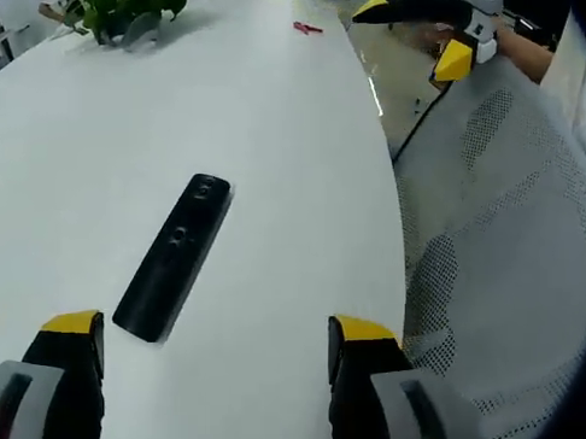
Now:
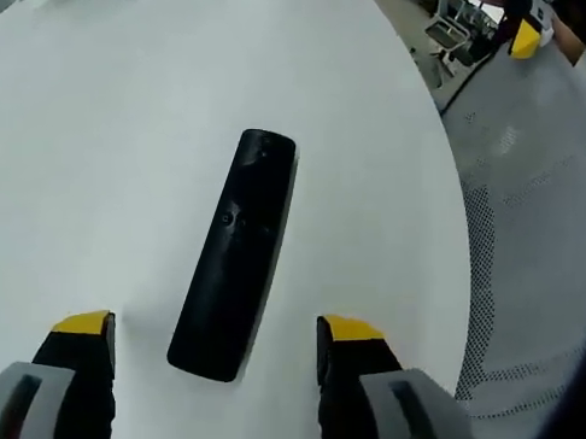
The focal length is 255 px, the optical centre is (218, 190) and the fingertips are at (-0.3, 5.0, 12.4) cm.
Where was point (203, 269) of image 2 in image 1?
[150, 267]
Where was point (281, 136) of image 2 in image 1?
[219, 179]
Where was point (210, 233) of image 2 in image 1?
[153, 245]
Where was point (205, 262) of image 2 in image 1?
[151, 262]
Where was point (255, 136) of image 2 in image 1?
[199, 179]
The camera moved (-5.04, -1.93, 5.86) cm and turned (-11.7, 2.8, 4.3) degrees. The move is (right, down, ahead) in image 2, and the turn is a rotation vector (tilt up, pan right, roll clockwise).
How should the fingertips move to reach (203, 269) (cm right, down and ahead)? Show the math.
Same point in image 1: (150, 267)
Lens distortion: too large to triangulate
Depth ≈ 13.0 cm
Right of the camera ≈ -0.8 cm
Down from the camera ≈ 4.2 cm
Offset = (right, down, depth) - fingertips = (-0.8, 4.2, 13.0) - (-0.3, 5.0, 12.4) = (-0.5, -0.8, 0.6) cm
Would closing now pinch that exact spot? maybe
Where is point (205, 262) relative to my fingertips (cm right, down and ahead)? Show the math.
Same point in image 1: (151, 262)
Lens distortion: too large to triangulate
Depth ≈ 13.2 cm
Right of the camera = (x - centre x) × depth / focal length = (205 - 218) × 13.2 / 255 = -0.7 cm
Down from the camera = (y - centre y) × depth / focal length = (262 - 190) × 13.2 / 255 = 3.7 cm
Offset = (right, down, depth) - fingertips = (-0.7, 3.7, 13.2) - (-0.3, 5.0, 12.4) = (-0.4, -1.3, 0.8) cm
Would closing now pinch that exact spot? maybe
